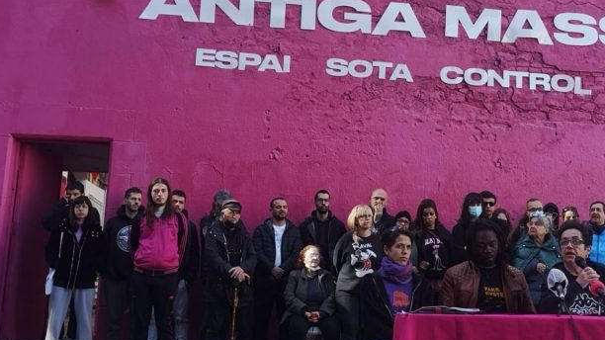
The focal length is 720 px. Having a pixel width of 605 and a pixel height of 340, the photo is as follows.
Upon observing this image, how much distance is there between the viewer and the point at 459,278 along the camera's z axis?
4811 millimetres

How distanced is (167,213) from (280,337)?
1.83 m

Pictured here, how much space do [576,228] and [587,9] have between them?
5570 millimetres

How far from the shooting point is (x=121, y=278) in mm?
8082

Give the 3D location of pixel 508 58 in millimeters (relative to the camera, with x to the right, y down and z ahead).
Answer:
(2749, -1489, 9363)

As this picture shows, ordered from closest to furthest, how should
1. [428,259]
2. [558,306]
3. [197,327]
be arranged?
[558,306] < [428,259] < [197,327]

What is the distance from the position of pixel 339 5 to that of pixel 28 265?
5.14 m

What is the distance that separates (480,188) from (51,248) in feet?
16.8

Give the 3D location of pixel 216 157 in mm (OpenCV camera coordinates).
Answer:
(-1041, -152, 9035)

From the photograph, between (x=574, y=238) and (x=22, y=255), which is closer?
(x=574, y=238)

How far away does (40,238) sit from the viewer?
382 inches

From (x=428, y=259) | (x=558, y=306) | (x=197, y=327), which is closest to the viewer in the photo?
(x=558, y=306)

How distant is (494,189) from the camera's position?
9.03 metres

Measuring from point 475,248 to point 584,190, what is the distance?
4.87m

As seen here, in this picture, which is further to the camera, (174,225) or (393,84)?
(393,84)

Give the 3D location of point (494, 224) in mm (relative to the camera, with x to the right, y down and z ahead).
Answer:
(1329, 381, 4860)

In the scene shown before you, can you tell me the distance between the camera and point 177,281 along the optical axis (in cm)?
773

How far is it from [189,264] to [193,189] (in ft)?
3.87

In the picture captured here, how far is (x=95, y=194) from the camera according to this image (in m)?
19.9

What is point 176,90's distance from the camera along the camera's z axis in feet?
30.1

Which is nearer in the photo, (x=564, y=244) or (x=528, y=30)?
(x=564, y=244)

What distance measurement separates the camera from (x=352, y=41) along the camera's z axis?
935 cm

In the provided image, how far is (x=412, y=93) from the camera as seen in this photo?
30.3ft
